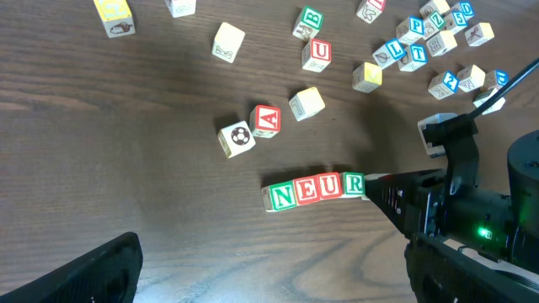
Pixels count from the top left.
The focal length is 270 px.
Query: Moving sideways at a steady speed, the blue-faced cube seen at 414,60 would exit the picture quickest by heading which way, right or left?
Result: Right.
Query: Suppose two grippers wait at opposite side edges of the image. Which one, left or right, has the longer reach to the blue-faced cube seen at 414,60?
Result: Left.
